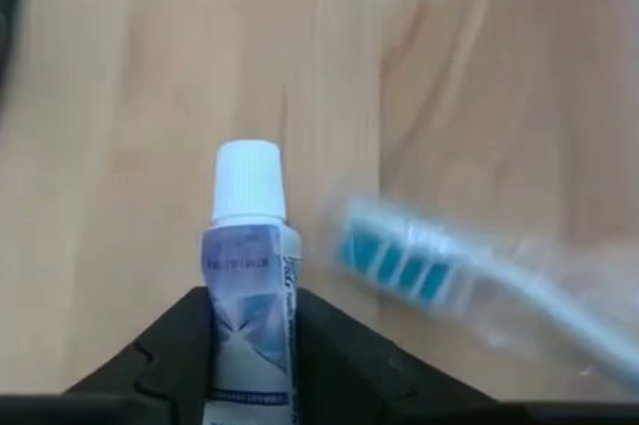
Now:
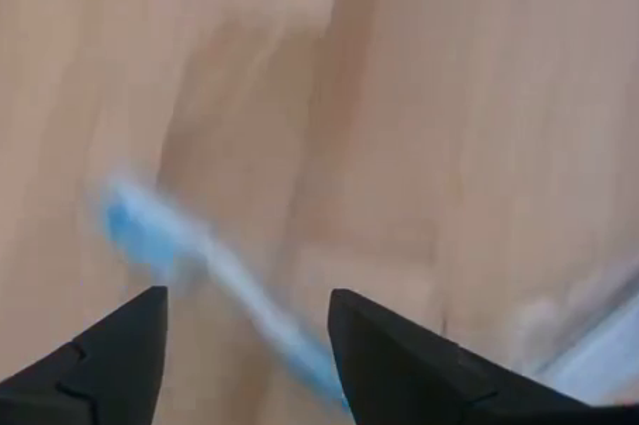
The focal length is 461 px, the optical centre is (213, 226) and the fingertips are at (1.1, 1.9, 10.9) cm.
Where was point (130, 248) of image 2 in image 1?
[387, 272]
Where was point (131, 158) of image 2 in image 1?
[344, 182]
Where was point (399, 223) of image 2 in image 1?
out of view
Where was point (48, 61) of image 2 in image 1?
[214, 80]
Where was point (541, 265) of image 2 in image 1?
out of view
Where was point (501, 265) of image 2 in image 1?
out of view
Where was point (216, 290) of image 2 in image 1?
[510, 306]
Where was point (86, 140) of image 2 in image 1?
[283, 162]
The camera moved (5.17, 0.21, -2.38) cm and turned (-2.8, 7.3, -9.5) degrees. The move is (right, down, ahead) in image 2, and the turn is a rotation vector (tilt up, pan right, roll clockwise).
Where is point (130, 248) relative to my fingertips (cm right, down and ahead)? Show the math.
Match in image 1: (387, 272)
Lens distortion: small
Corrected for the turn = (387, 272) rotated by (2.8, -7.3, 9.5) degrees = (315, 270)
Disparity in x = 315 − 130 = 185 px
Pixels from centre = 315 − 213 = 102 px
Depth = (focal length × move right − pixels from centre × move ahead) / disparity = (461 × 5.17 − 102 × (-2.38)) / 185 = (2383.37 − (-242.76)) / 185 = 2626.13 / 185 = 14.2 cm
Right of the camera = (x − centre x) × depth / focal length = (130 − 213) × 14.2 / 461 = -2.6 cm
Down from the camera = (y − centre y) × depth / focal length = (248 − 226) × 14.2 / 461 = 0.7 cm
Offset = (right, down, depth) − fingertips = (-2.6, 0.7, 14.2) − (1.1, 1.9, 10.9) = (-3.7, -1.2, 3.3) cm
Is that point where the fingertips would close? no
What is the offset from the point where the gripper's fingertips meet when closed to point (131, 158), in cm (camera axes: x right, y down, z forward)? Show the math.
Match in image 1: (344, 182)
Lens distortion: small
Corrected for the turn = (344, 182) rotated by (2.8, -7.3, 9.5) degrees = (290, 178)
Disparity in x = 290 − 131 = 159 px
Pixels from centre = 290 − 213 = 77 px
Depth = (focal length × move right − pixels from centre × move ahead) / disparity = (461 × 5.17 − 77 × (-2.38)) / 159 = (2383.37 − (-183.26)) / 159 = 2566.63 / 159 = 16.1 cm
Right of the camera = (x − centre x) × depth / focal length = (131 − 213) × 16.1 / 461 = -2.9 cm
Down from the camera = (y − centre y) × depth / focal length = (158 − 226) × 16.1 / 461 = -2.4 cm
Offset = (right, down, depth) − fingertips = (-2.9, -2.4, 16.1) − (1.1, 1.9, 10.9) = (-4.0, -4.3, 5.2) cm
Is that point where the fingertips would close? no
